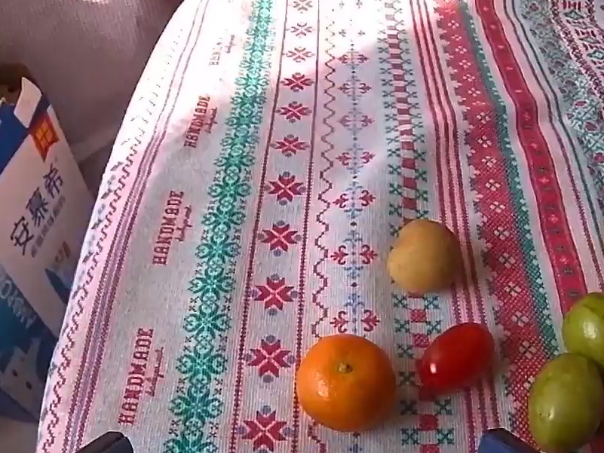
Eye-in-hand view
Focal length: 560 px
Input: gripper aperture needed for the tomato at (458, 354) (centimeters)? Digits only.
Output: 2.1
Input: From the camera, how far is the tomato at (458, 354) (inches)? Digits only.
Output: 7.6
